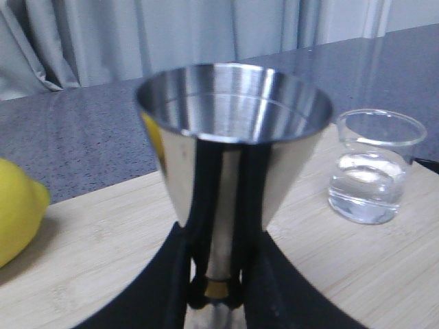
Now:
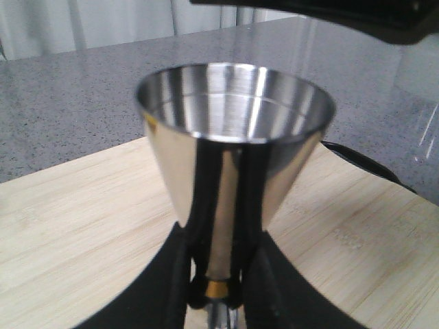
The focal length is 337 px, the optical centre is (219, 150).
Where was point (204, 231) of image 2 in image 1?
on the gripper
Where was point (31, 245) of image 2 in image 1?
[106, 258]
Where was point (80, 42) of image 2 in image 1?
[147, 70]
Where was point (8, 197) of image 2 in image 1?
[83, 209]
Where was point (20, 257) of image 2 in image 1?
[95, 271]
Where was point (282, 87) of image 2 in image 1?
moved
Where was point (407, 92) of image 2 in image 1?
out of view
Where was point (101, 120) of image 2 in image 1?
hidden
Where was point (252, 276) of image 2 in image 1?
on the gripper
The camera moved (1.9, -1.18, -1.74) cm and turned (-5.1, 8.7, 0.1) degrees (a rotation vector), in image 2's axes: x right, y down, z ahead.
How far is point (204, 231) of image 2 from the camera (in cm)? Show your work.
Same point in image 1: it moves with the camera, so can't triangulate
Depth by eye ≈ 8.3 cm
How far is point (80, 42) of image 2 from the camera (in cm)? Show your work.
Same point in image 1: (147, 70)
Lens distortion: small
Without the rotation = (147, 70) rotated by (5.1, -8.7, -0.1) degrees = (88, 33)
Shift in y = 33 - 42 = -9 px, too small to triangulate
Depth by eye ≈ 57.8 cm
